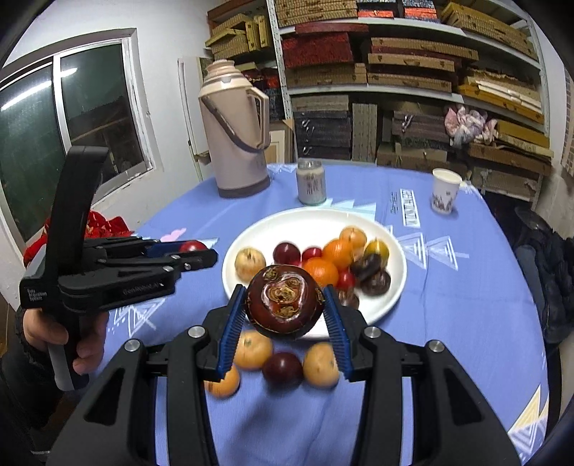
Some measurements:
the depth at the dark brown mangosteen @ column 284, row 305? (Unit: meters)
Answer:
0.105 meters
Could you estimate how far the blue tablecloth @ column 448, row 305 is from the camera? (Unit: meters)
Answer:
0.224 meters
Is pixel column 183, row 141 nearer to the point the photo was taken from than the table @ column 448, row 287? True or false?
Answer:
false
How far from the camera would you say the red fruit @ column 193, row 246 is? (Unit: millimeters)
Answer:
201 millimeters
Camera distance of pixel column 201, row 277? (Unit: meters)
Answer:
0.344 meters
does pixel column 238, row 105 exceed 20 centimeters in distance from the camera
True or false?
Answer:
true
